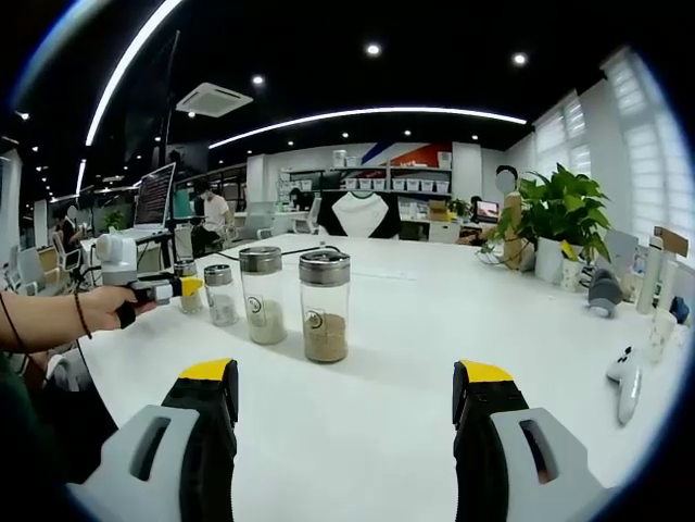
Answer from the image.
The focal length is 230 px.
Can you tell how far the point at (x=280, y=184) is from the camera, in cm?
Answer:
About 548.6 cm from the camera.
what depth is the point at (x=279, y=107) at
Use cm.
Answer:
About 336.0 cm from the camera.
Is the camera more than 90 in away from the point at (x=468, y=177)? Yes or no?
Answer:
Yes
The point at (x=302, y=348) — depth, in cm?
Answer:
It's roughly 27.4 cm from the lens.
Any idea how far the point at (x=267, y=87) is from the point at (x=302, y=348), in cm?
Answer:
Best guess: 374.9 cm.
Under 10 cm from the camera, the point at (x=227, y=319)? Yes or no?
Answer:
No
